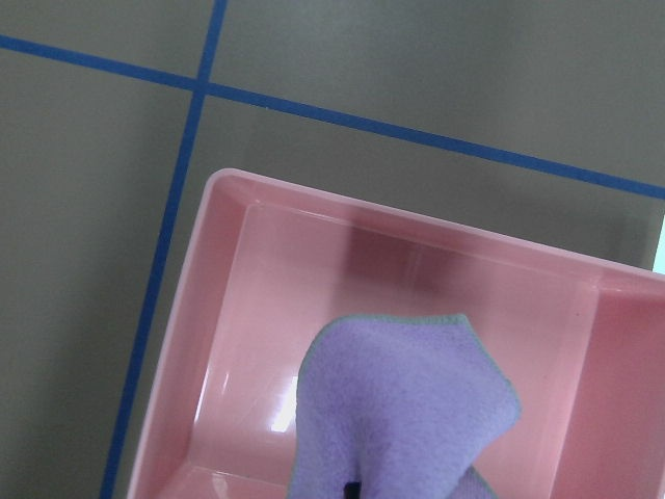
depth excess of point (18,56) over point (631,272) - 7 centimetres
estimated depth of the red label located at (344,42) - can't see any red label
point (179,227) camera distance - 40 centimetres
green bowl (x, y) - not in the image
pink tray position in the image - (261,313)
